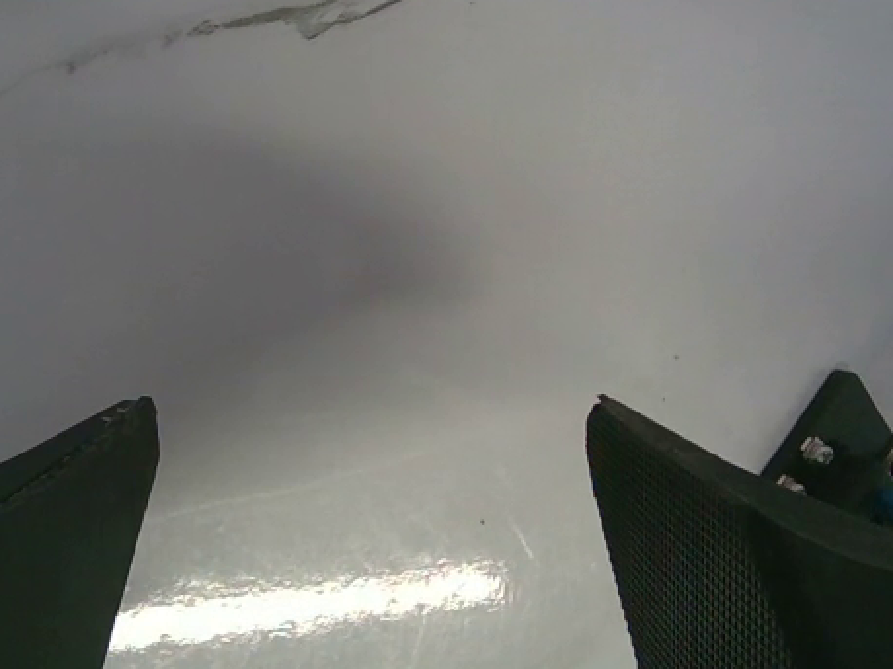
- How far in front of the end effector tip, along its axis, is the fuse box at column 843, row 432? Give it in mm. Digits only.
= 45
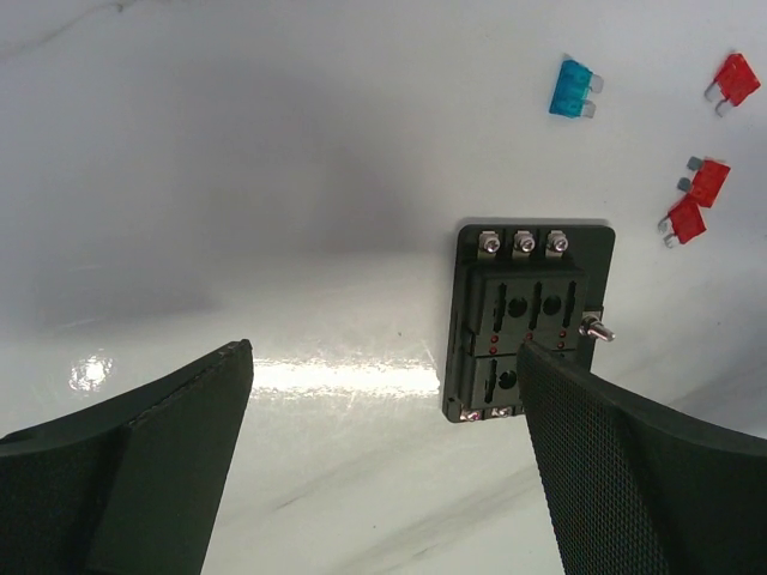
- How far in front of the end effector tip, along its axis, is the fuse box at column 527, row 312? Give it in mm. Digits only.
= 25
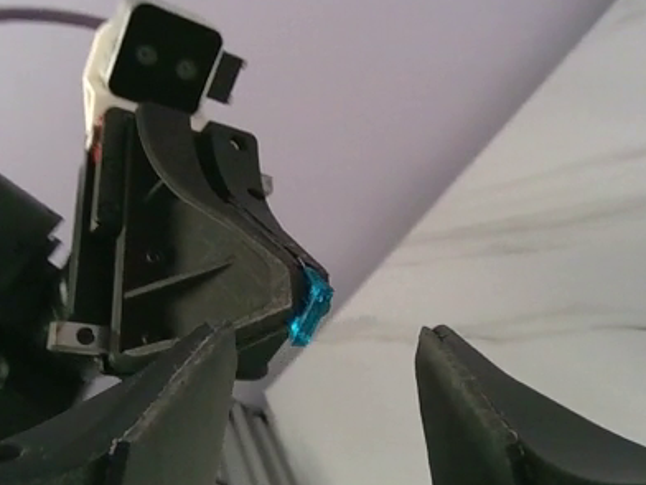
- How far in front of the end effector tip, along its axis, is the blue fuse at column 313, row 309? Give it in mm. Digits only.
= 16
